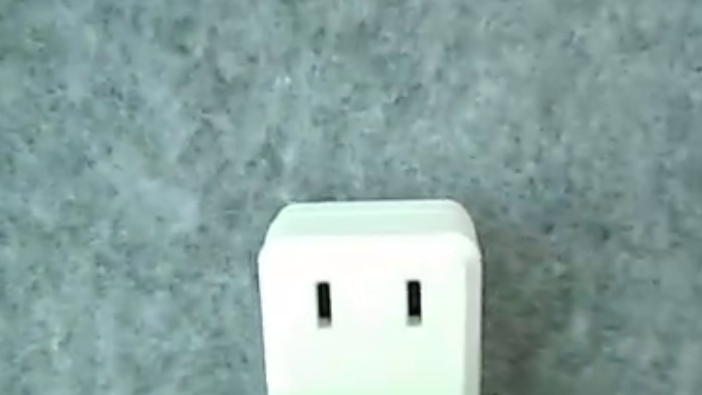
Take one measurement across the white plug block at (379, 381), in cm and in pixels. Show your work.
True size ≈ 3.1 cm
Edges: (267, 381), (479, 381)
Size in pixels = 479 - 267 = 212 px
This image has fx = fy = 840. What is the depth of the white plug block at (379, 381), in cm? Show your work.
Depth = focal length × true size / size in pixels = 840 × 3.1 / 212 = 12.3 cm
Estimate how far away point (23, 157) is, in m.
0.15
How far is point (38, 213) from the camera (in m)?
0.15
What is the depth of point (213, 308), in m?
0.16
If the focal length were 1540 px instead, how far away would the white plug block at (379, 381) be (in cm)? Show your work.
Depth = focal length × true size / size in pixels = 1540 × 3.1 / 212 = 22.5 cm
